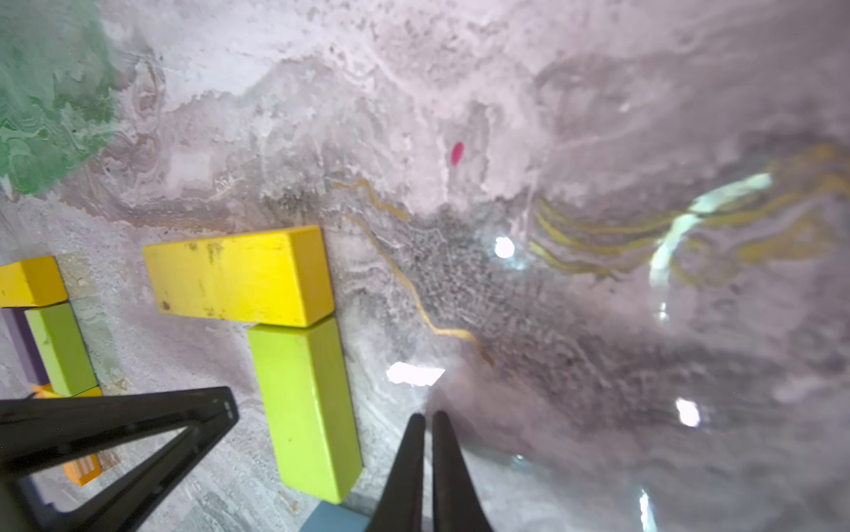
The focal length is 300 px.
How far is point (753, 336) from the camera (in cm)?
6.0
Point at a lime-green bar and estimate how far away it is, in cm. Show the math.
Location: (299, 362)
Edges: (292, 327), (323, 499)
Apparent span = √((323 − 292)² + (499 − 327)²) = 175 px
Actual span ≈ 6.1 cm
Depth = focal length × actual span ÷ apparent span = 300 × 6.1 ÷ 175 = 10.5 cm
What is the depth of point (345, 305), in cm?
10.4
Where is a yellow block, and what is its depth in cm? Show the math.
Location: (258, 275)
Edges: (233, 235), (243, 321)
Apparent span = √((243 − 233)² + (321 − 235)²) = 87 px
Actual span ≈ 2.8 cm
Depth = focal length × actual span ÷ apparent span = 300 × 2.8 ÷ 87 = 9.7 cm
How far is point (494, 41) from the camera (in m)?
0.07
